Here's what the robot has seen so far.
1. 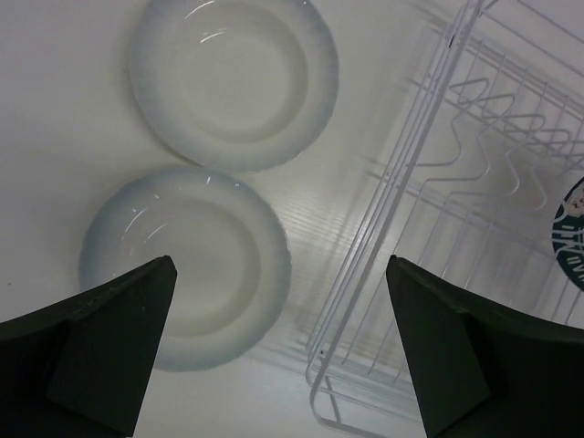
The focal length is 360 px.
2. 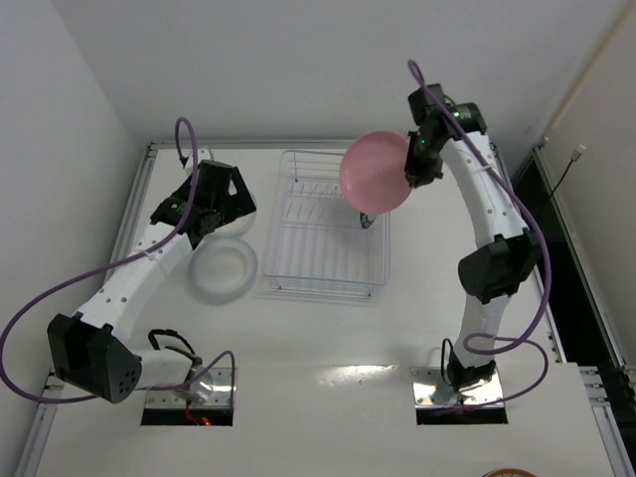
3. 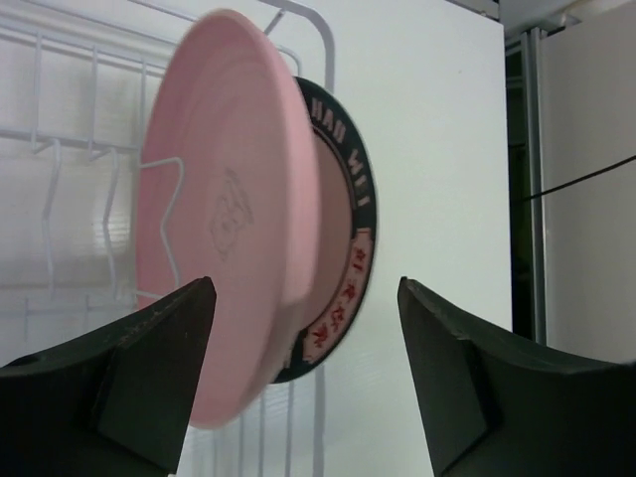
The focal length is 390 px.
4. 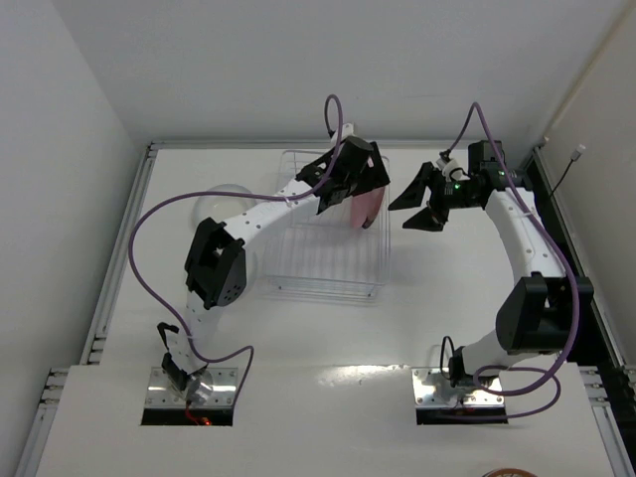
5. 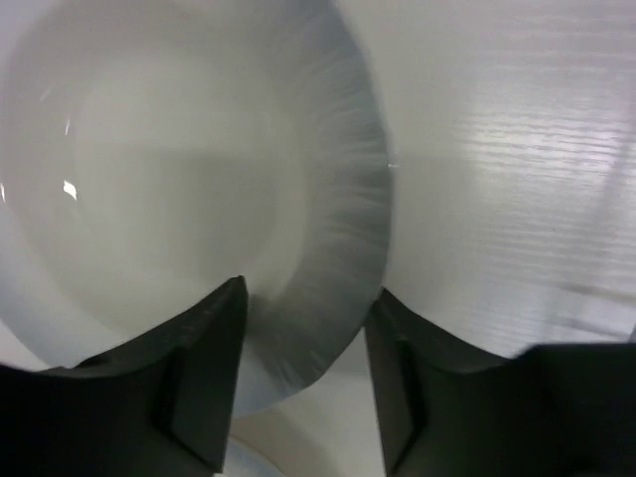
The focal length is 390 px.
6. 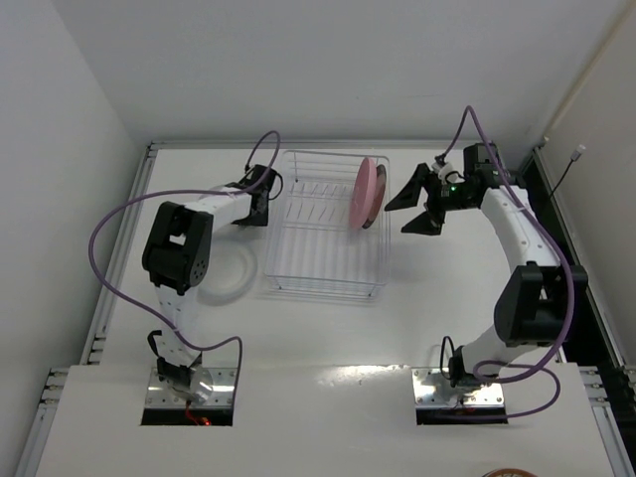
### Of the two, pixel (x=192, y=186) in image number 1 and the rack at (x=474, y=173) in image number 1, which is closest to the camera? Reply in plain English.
I'd say pixel (x=192, y=186) in image number 1.

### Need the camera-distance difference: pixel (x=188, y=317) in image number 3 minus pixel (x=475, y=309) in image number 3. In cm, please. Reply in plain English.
Depth difference is -37.3 centimeters.

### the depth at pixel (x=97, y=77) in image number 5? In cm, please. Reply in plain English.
14.1 centimeters.

